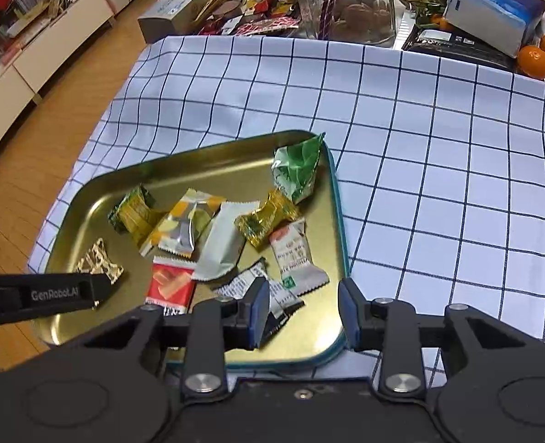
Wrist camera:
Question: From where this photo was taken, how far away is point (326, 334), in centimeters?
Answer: Roughly 23.9 centimeters from the viewpoint.

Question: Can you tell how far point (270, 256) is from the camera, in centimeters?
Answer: About 28.4 centimeters from the camera.

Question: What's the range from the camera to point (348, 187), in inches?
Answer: Its depth is about 11.7 inches.

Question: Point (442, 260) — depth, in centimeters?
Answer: It's about 24.0 centimeters away.

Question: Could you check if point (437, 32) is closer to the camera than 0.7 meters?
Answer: Yes

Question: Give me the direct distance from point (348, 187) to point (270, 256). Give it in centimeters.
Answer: approx 9.2 centimeters

